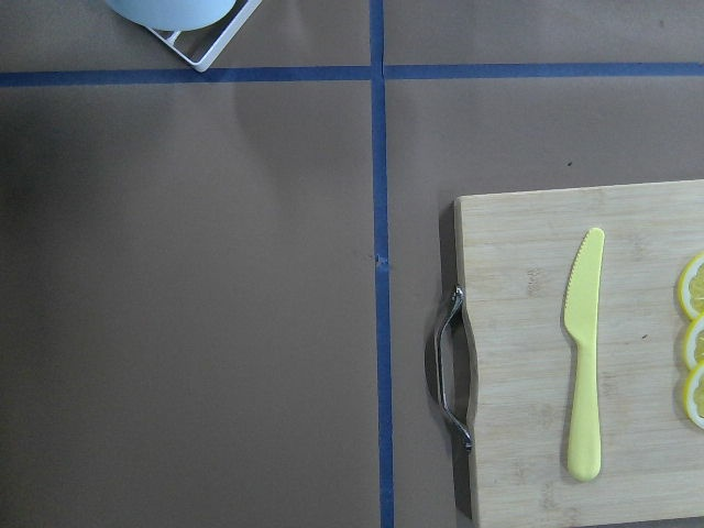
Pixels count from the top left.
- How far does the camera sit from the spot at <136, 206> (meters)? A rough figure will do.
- 0.36m
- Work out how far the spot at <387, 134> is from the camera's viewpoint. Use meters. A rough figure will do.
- 0.36m
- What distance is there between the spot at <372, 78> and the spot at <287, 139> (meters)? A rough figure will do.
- 0.07m
